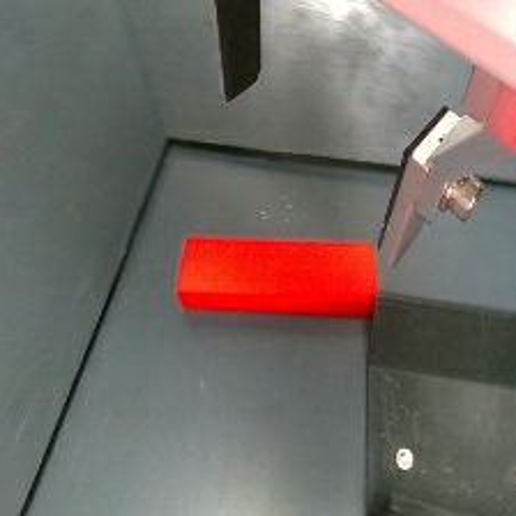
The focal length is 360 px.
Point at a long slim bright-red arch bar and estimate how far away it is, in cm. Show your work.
Position in the image: (335, 279)
Opposite edges: (181, 271), (376, 281)
Span in pixels = √((376 - 181)² + (281 - 271)²) = 195 px
True span ≈ 14.8 cm
Depth = focal length · true span / span in pixels = 360 · 14.8 / 195 = 27.3 cm
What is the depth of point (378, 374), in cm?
25.4
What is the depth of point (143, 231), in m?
0.32
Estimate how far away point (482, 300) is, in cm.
28.6
